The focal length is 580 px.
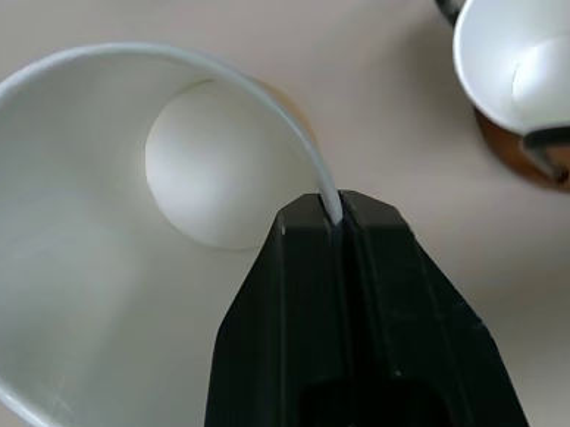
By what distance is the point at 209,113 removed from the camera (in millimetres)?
147

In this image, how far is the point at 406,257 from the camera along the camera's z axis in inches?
2.88

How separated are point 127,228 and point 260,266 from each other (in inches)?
3.19

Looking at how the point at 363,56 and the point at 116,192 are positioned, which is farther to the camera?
the point at 363,56

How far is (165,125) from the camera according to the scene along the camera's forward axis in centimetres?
15.0

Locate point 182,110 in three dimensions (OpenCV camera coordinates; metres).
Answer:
(-0.026, -0.027, 0.148)

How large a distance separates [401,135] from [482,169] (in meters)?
0.04

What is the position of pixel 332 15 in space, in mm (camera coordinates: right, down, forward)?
(28, -116, 333)

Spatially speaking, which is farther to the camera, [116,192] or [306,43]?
[306,43]

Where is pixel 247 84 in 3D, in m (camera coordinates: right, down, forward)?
(-0.006, -0.021, 0.091)

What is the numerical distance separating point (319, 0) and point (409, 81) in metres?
0.08

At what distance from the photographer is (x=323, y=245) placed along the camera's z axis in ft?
0.25

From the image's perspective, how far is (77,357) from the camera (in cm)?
11.0

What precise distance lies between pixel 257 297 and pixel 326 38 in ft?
0.95

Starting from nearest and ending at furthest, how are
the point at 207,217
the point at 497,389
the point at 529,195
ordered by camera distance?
the point at 497,389
the point at 207,217
the point at 529,195

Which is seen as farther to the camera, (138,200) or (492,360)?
(138,200)

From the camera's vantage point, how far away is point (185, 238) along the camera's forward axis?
0.16 metres

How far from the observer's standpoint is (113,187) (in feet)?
0.47

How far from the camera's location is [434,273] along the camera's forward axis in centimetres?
7.2

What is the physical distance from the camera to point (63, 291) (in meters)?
0.12

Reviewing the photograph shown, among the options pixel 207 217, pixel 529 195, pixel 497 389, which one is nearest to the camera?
pixel 497 389
